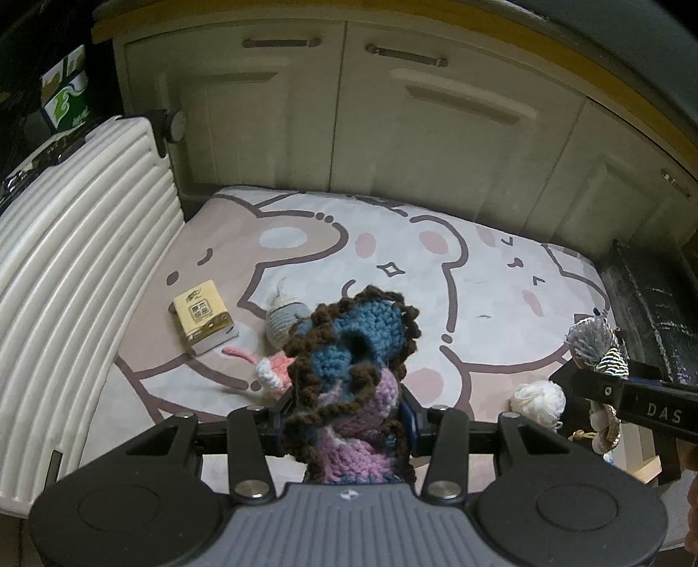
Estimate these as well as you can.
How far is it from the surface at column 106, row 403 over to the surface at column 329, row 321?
31.8 centimeters
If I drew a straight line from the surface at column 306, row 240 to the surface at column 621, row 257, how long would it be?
54.7 centimeters
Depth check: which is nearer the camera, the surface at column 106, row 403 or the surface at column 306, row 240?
The surface at column 106, row 403
